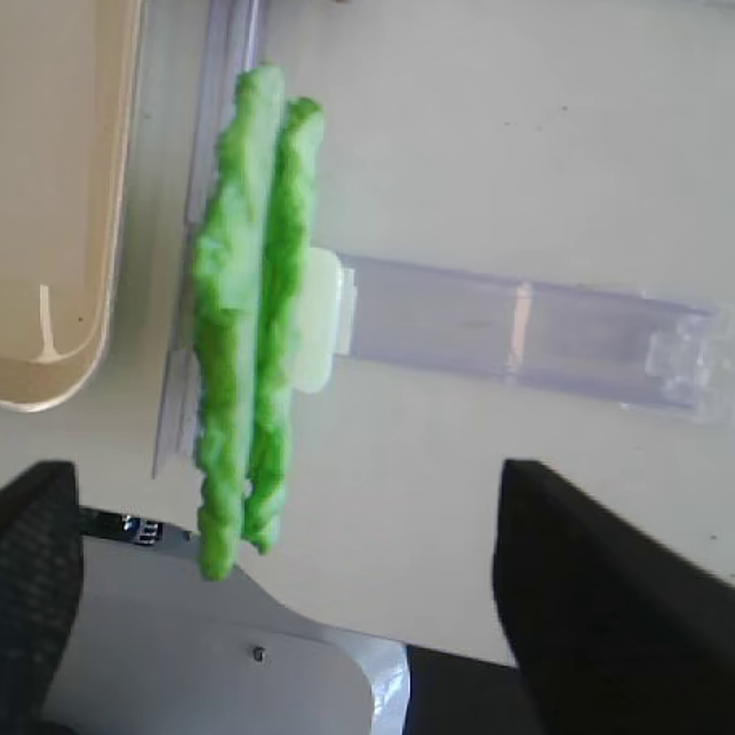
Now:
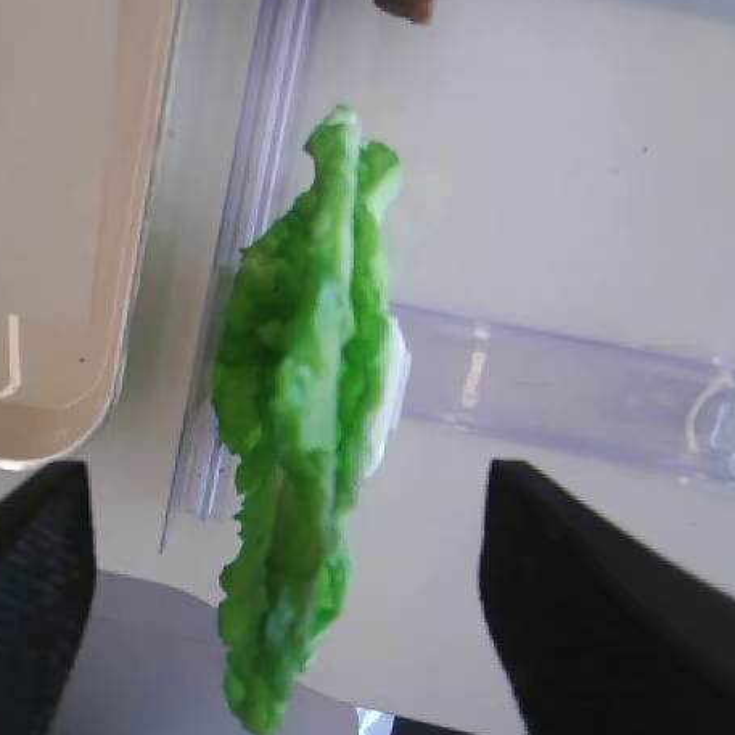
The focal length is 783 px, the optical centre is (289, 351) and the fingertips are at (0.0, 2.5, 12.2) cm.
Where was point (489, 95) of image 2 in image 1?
[417, 66]
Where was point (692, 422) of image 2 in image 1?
[627, 352]
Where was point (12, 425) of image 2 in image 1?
[22, 376]
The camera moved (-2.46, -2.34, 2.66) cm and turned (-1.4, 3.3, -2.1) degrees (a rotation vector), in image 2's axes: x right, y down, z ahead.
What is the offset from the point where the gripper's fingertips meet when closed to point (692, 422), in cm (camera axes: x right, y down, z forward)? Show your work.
Match in image 1: (627, 352)
Lens distortion: small
Without the rotation = (627, 352) rotated by (1.4, -3.3, 2.1) degrees = (575, 344)
Shift in x = 575 − 692 = -117 px
Pixels from centre = 575 − 289 = 286 px
Depth = (focal length × move right − pixels from centre × move ahead) ÷ shift = (783 × (-2.46) − 286 × 2.66) ÷ (-117) = (-1926.18 − 760.76) ÷ (-117) = -2686.94 ÷ (-117) = 23.0 cm
Right of the camera ≈ 11.7 cm
Down from the camera ≈ 2.0 cm
Offset = (right, down, depth) − fingertips = (11.7, 2.0, 23.0) − (0.0, 2.5, 12.2) = (11.7, -0.5, 10.8) cm
Between the fingers? no
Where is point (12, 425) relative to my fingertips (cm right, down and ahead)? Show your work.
Match in image 1: (22, 376)
Lens distortion: small
Without the rotation = (22, 376) rotated by (1.4, -3.3, 2.1) degrees = (-30, 346)
Shift in y = 346 − 425 = -79 px
Pixels from centre = 346 − 351 = -5 px
Depth = (focal length × move down − pixels from centre × move ahead) ÷ shift = (783 × (-2.34) − (-5) × 2.66) ÷ (-79) = (-1832.22 − (-13.3)) ÷ (-79) = -1818.92 ÷ (-79) = 23.0 cm
Right of the camera = (x − centre x) × depth ÷ focal length = (12 − 289) × 23.0 ÷ 783 = -8.1 cm
Down from the camera = (y − centre y) × depth ÷ focal length = (425 − 351) × 23.0 ÷ 783 = 2.2 cm
Offset = (right, down, depth) − fingertips = (-8.1, 2.2, 23.0) − (0.0, 2.5, 12.2) = (-8.1, -0.3, 10.8) cm
Between the fingers? no
